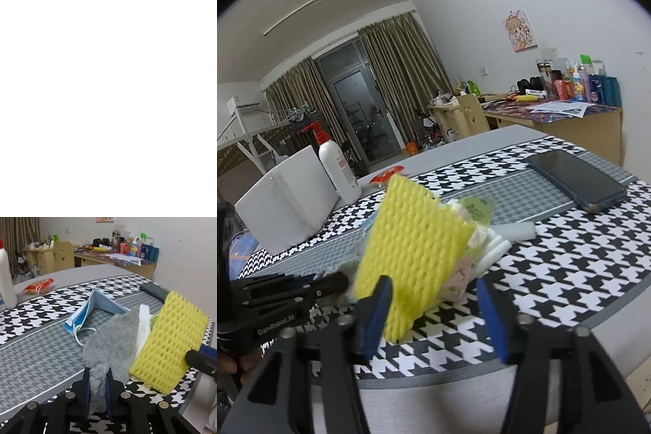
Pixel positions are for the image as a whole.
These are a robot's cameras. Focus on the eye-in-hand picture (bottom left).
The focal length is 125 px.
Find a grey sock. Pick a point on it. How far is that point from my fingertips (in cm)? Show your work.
Where the fingertips would meet: at (96, 371), depth ≈ 13.1 cm
Grey sock: at (112, 339), depth ≈ 13.9 cm
Forward = object depth − fingertip depth = 13.9 − 13.1 = 0.8 cm
Right of the fingertips ≈ 1.8 cm
Down from the fingertips ≈ -3.4 cm
Total distance = √(forward² + right² + down²) = √(0.8² + 1.8² + (-3.4)²) = 3.9 cm
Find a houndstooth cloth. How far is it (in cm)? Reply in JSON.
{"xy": [19, 358], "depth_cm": 15.7}
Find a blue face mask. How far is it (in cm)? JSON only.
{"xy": [88, 311], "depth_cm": 19.2}
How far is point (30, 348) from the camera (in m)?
0.170
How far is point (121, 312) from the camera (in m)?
0.217
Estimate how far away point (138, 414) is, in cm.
6.0
